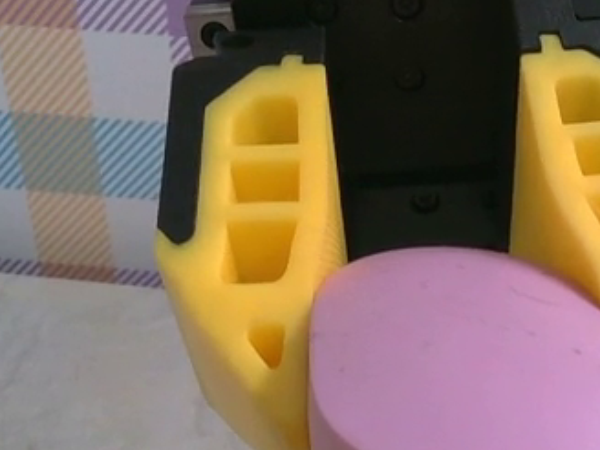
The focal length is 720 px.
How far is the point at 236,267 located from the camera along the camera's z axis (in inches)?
4.28

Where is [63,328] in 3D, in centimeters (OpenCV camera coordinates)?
(-22.3, 10.0, 71.9)

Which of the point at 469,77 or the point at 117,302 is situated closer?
the point at 469,77

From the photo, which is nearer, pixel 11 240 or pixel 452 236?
pixel 452 236

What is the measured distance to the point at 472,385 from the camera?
72 millimetres

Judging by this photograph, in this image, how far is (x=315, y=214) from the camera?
10.5 cm

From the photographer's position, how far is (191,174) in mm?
113

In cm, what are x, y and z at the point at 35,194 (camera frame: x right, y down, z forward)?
(-28.6, -3.2, 83.7)

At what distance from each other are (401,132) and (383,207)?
1.7 centimetres

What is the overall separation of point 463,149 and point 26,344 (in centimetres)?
62.8

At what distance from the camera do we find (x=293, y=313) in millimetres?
96

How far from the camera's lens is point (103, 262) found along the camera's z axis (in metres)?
0.857

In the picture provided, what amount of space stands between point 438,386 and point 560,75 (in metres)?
0.065

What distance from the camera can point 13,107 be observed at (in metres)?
0.795

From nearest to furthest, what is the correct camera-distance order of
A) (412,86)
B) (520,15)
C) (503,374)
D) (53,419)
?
(503,374), (520,15), (412,86), (53,419)

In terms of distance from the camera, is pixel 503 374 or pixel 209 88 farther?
pixel 209 88

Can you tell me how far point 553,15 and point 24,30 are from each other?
724 millimetres

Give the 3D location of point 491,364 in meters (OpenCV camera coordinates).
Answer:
(0.021, 0.015, 0.075)

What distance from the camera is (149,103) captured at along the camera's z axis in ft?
2.506

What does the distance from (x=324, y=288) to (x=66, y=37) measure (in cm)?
71.9

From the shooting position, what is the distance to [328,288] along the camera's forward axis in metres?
0.097

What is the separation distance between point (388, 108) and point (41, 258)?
0.792 meters

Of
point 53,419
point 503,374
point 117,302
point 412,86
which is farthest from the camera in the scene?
point 117,302
